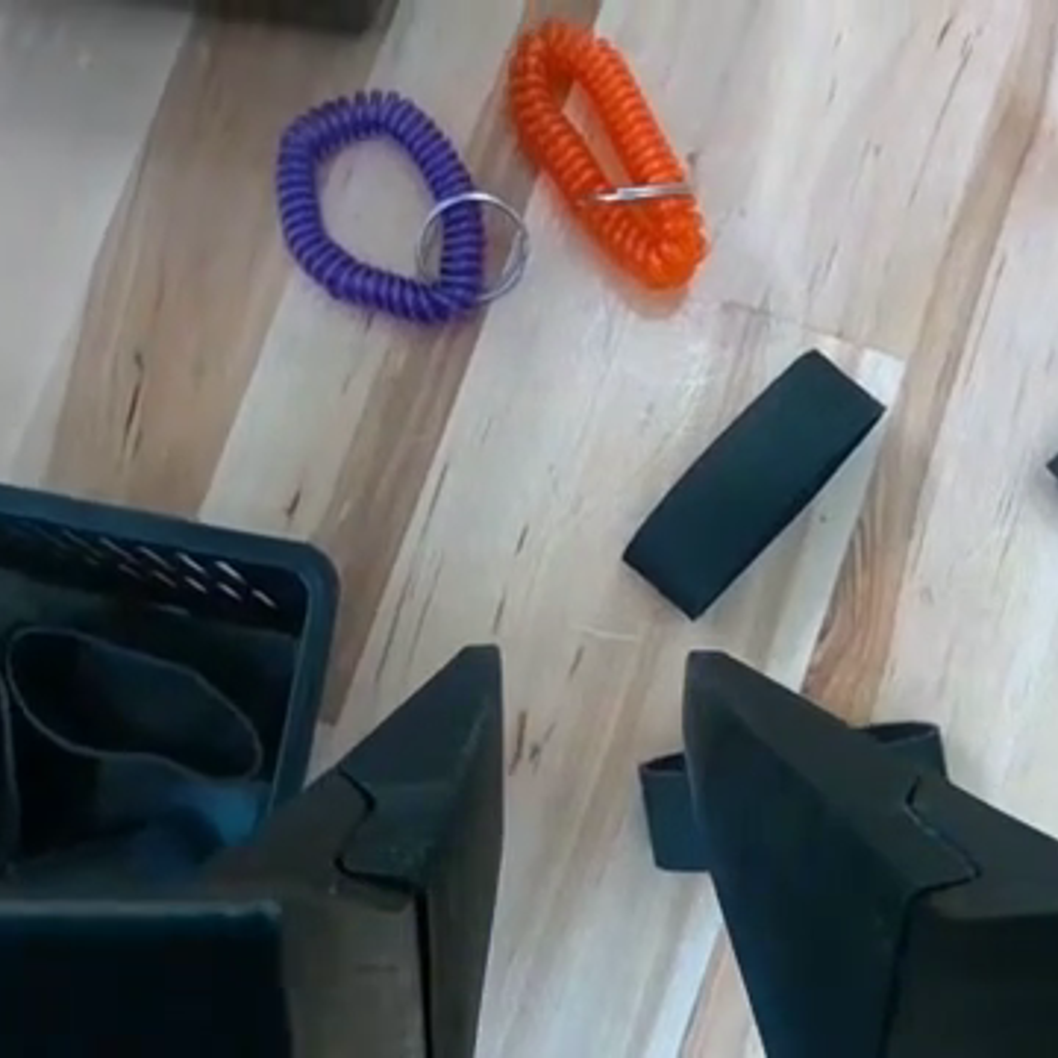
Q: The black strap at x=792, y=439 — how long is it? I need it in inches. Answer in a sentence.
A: The length of the black strap at x=792, y=439 is about 2.3 in.
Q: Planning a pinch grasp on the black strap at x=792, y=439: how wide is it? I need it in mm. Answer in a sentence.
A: The physical width of the black strap at x=792, y=439 comes out to 22 mm.
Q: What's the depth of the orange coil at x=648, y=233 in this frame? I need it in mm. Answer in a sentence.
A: From where the picture was taken, the orange coil at x=648, y=233 is about 194 mm away.
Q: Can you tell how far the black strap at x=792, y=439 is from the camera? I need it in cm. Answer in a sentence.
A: Looking through the camera, the black strap at x=792, y=439 is about 19.0 cm away.
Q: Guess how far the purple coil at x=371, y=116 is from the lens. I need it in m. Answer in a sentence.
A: In camera coordinates, the purple coil at x=371, y=116 has a depth of 0.205 m.
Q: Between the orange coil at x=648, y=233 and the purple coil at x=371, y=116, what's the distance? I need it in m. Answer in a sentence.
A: Going straight from the orange coil at x=648, y=233 to the purple coil at x=371, y=116 covers 0.066 m.
